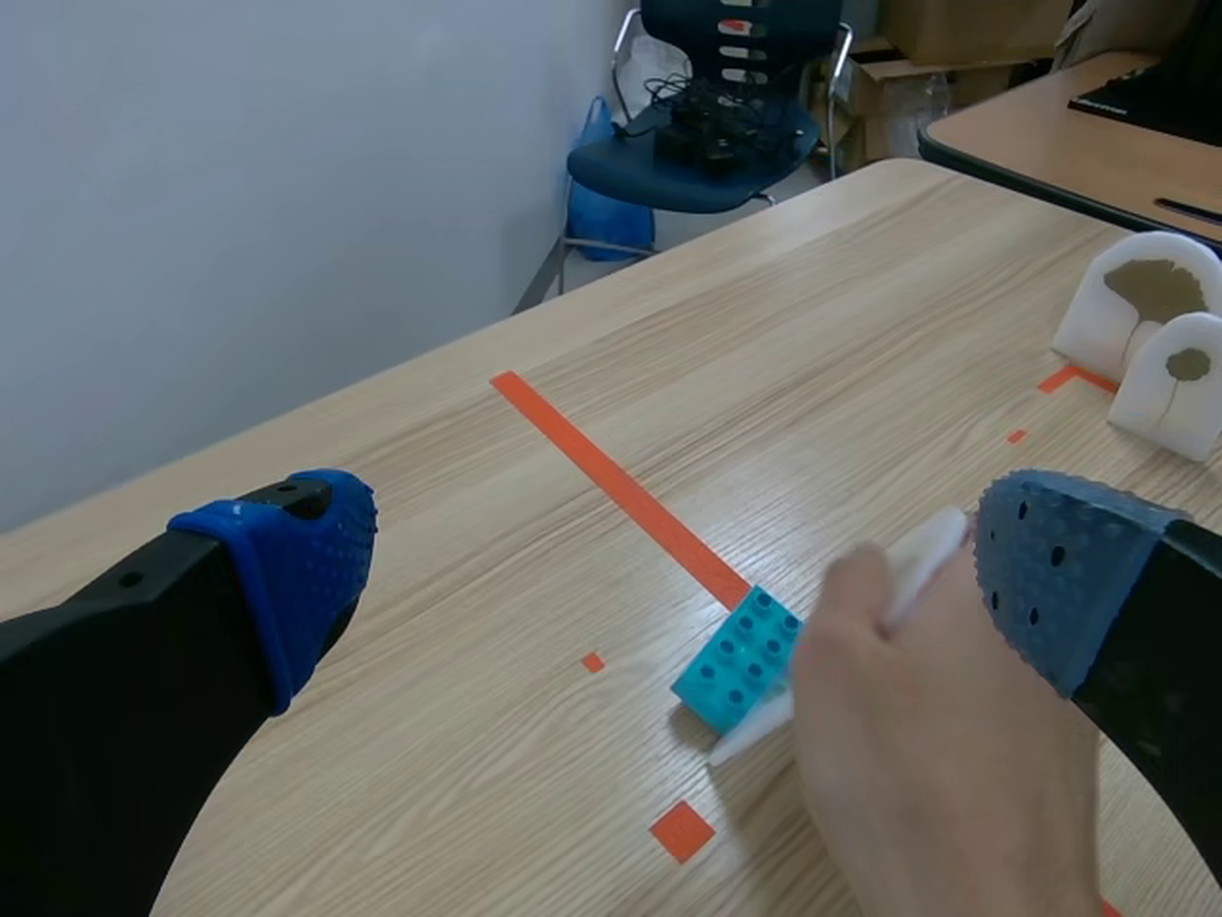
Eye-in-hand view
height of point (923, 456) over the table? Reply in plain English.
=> It's 0.0cm up.
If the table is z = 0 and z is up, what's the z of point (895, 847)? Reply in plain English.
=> Its height is 9.5cm.
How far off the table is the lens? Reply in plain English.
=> It's 32.3cm up.
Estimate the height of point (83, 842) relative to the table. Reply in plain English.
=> It's 25.9cm up.
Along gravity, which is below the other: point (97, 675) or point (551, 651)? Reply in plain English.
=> It's point (551, 651).
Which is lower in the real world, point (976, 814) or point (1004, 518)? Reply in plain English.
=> It's point (976, 814).
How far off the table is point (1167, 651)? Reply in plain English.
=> It's 25.2cm up.
